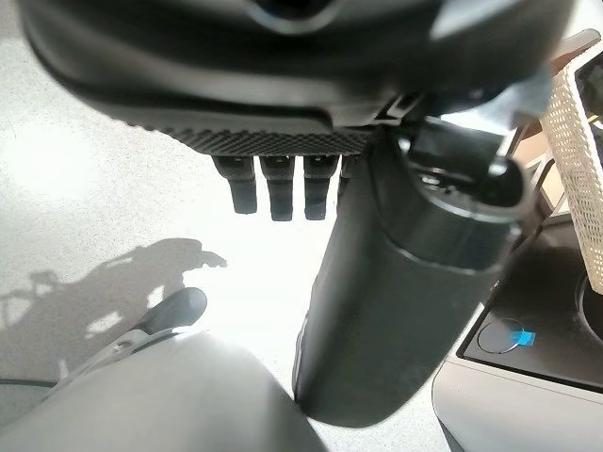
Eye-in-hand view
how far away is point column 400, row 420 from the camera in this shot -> 75.7 cm
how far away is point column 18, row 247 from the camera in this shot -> 49.7 cm
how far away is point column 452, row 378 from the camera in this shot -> 75.5 cm
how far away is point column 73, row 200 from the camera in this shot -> 52.1 cm
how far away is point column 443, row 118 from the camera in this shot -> 5.8 cm
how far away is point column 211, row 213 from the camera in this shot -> 60.0 cm
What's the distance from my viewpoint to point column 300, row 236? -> 67.6 cm
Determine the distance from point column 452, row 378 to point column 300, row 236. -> 51.8 cm
